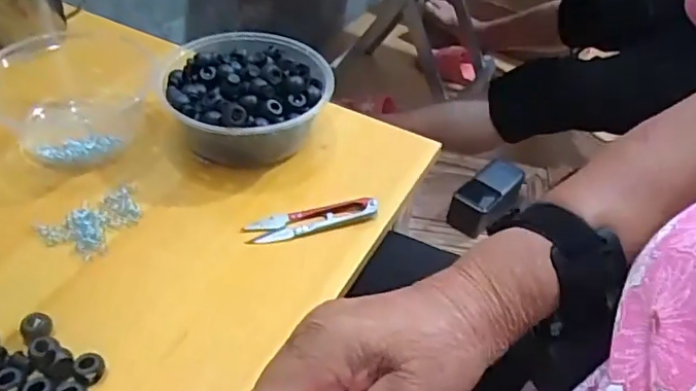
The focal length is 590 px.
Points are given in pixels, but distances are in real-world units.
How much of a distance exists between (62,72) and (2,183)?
0.214 meters

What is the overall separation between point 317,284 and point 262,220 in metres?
0.069

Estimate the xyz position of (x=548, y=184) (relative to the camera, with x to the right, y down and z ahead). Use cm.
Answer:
(32.0, -1.7, 95.1)

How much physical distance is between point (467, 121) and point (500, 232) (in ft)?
2.603

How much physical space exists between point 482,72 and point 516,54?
160 millimetres

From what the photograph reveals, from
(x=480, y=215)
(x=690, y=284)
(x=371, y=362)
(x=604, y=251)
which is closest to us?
(x=690, y=284)

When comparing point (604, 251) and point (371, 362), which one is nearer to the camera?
point (371, 362)

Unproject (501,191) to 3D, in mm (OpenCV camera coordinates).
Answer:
(217, -5, 838)

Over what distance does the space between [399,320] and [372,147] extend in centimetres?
27.5

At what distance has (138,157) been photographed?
18.63 inches

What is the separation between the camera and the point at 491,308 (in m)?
0.275

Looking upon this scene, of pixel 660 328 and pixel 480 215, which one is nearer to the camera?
pixel 660 328

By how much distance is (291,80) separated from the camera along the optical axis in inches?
19.04

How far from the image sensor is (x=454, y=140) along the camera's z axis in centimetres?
108.9

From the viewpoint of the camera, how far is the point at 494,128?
1.079m

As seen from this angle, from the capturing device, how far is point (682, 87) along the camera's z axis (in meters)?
0.971

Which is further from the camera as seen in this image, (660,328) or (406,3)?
(406,3)

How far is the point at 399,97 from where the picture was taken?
1.667 m

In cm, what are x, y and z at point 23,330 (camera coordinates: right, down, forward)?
(-19.7, 8.2, 36.0)

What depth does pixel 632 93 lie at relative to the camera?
0.999m

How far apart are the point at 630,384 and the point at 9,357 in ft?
1.093

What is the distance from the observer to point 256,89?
1.552 ft

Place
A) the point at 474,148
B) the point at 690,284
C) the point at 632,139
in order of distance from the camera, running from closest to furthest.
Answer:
the point at 690,284, the point at 632,139, the point at 474,148
